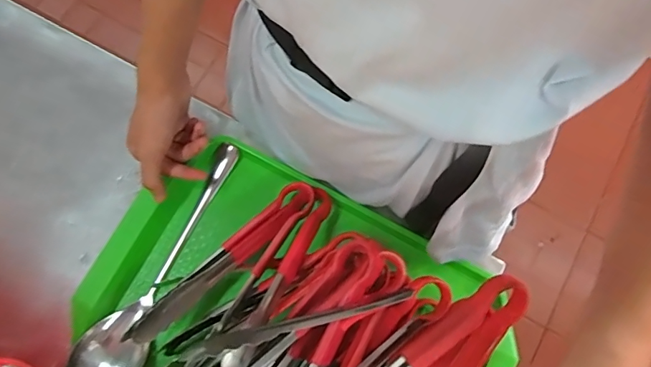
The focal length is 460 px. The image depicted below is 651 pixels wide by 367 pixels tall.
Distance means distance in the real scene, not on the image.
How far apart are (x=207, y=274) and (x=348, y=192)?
163 millimetres

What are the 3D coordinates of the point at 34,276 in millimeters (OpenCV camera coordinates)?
(-326, 104, 518)

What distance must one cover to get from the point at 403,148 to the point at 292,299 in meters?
0.18

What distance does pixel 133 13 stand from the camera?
1807mm

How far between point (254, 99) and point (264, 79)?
52 mm

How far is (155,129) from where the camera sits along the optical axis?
45.4cm

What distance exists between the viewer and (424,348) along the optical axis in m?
0.38

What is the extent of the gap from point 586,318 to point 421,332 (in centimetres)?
12.6

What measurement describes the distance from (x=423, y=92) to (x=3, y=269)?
1.653ft

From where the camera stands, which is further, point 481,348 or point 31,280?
point 31,280

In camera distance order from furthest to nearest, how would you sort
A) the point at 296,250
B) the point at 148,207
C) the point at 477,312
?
the point at 148,207 > the point at 296,250 > the point at 477,312

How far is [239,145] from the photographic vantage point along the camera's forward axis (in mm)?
537

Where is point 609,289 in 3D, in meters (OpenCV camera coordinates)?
(0.192, 0.071, 0.315)

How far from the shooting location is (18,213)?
1.748ft

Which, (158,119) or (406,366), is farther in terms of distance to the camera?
(158,119)

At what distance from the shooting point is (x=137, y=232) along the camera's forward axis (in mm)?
492

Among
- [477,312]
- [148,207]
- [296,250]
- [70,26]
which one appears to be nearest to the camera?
[477,312]

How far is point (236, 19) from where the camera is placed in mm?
436

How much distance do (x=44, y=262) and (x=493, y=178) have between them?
486mm

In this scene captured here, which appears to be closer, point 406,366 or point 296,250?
point 406,366

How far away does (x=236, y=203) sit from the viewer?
1.706 feet

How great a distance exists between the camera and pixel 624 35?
0.807 feet

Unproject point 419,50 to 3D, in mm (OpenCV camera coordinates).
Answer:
(53, -76, 264)
